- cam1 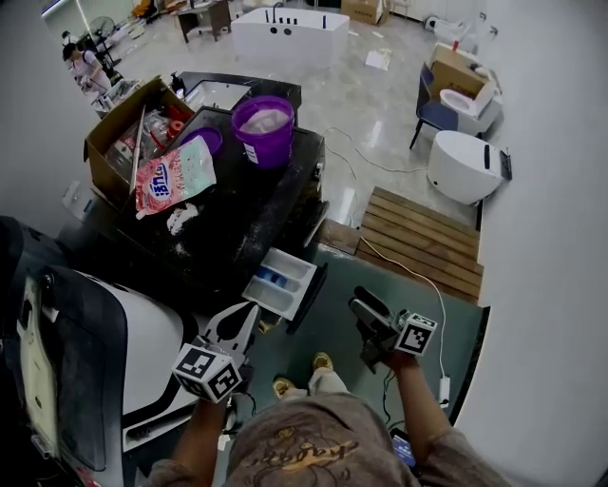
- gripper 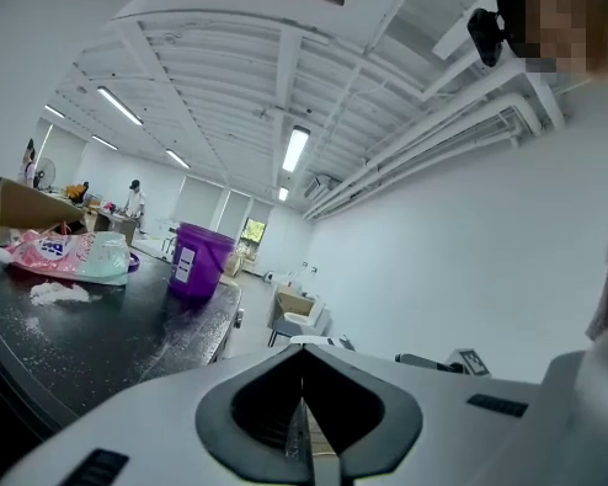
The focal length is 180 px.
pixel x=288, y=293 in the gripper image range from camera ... 2.85 metres
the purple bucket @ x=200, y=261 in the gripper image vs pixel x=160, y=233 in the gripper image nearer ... the purple bucket @ x=200, y=261 in the gripper image
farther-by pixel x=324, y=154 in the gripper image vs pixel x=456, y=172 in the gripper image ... 1.40 metres
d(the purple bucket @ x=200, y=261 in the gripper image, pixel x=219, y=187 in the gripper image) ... 4.48 metres
